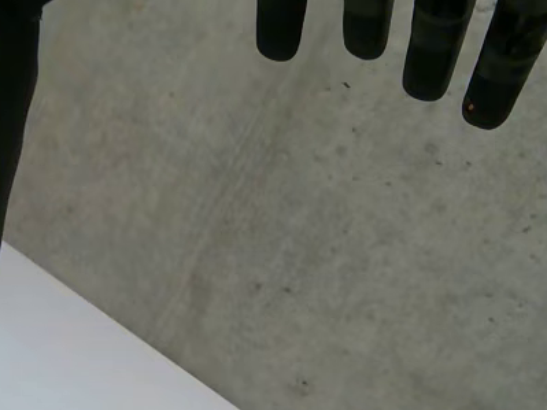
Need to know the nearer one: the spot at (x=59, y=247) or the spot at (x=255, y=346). spot at (x=255, y=346)
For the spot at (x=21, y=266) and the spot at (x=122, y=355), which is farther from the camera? spot at (x=21, y=266)
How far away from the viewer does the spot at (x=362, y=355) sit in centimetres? 64.8
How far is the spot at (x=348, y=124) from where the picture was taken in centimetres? 67.4
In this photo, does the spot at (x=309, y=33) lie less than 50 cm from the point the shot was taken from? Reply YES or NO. NO
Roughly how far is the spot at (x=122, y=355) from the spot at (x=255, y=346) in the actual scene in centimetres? 16.9
